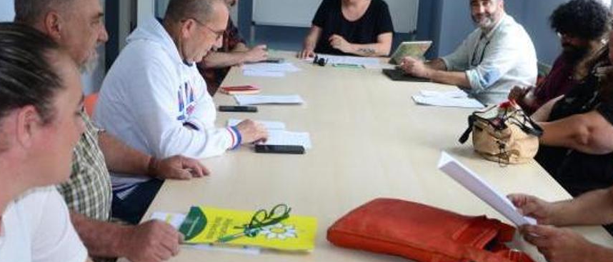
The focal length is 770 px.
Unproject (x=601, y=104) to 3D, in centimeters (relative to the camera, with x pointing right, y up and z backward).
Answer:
(99, 9, -263)

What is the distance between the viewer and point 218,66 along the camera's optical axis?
14.3 ft

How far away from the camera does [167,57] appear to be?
7.86 feet

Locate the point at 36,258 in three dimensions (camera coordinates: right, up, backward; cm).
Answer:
(-45, -21, -128)

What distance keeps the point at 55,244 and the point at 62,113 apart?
12.1 inches

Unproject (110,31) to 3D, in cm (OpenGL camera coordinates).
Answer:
(-154, 78, -607)

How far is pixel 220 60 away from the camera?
4.32 metres

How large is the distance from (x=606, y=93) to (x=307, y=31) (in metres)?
4.20

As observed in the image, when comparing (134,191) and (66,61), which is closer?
(66,61)

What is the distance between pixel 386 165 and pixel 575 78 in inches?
54.2

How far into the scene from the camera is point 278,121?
2.87m

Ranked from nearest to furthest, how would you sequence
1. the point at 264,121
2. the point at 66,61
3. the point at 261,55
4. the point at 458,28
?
the point at 66,61, the point at 264,121, the point at 261,55, the point at 458,28

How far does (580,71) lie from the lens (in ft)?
10.6

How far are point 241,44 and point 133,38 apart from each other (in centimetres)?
241

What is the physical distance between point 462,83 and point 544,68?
1.17 metres

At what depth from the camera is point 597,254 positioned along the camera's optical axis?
1568 mm

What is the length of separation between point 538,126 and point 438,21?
3635 mm

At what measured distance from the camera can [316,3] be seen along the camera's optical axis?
6448mm

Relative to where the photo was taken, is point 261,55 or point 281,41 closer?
point 261,55

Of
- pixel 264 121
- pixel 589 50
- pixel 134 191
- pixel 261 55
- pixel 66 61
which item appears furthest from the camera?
pixel 261 55

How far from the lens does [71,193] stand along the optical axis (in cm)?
184

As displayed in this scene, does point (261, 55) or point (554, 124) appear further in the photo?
point (261, 55)

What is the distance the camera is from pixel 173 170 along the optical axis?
6.75 feet
